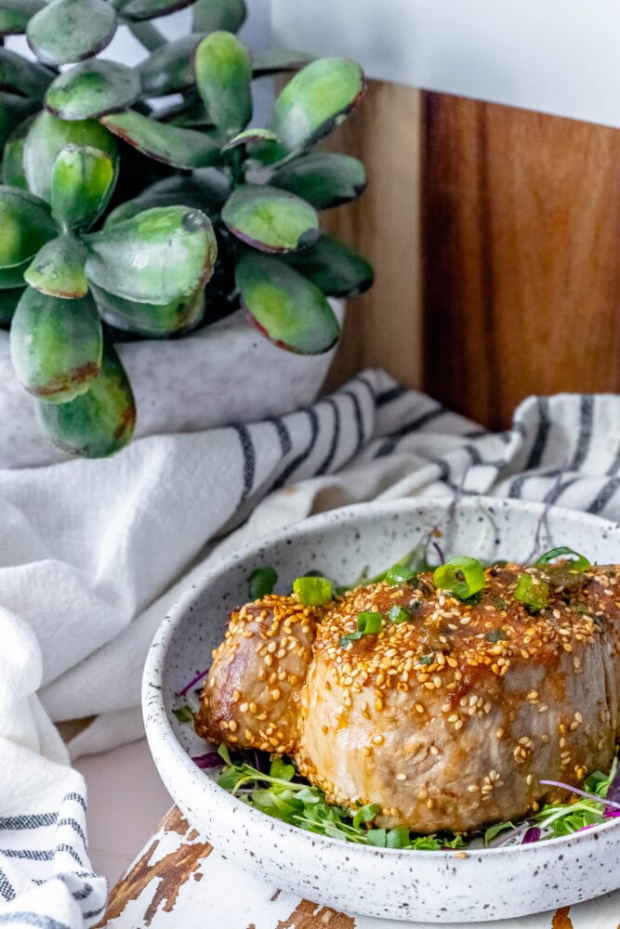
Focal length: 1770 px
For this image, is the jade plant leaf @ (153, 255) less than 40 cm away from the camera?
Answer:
No
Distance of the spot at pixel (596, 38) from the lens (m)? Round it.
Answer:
Depth: 0.72 m.
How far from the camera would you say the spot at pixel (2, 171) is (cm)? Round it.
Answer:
Roughly 71 cm from the viewpoint.
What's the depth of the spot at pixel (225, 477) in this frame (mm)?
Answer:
The depth is 722 mm.
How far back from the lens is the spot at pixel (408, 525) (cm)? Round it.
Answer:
70 cm from the camera.
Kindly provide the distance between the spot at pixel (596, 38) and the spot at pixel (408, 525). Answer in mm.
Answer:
Roughly 213 mm.
